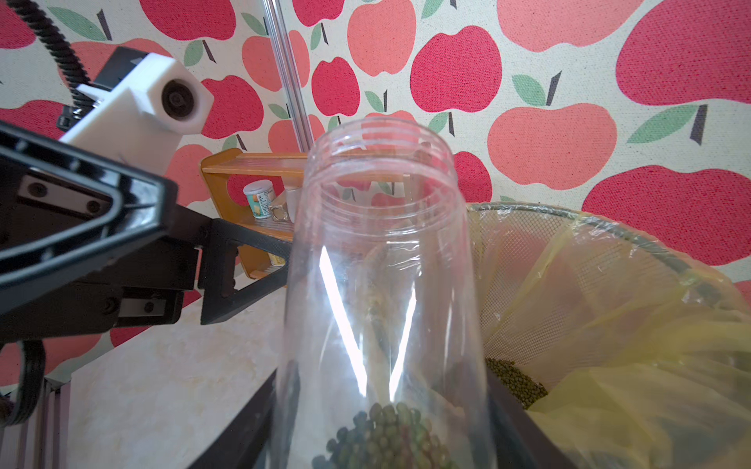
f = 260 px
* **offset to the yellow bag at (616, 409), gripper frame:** right: 113 millimeters, down: 41 millimeters and forward: 14 millimeters
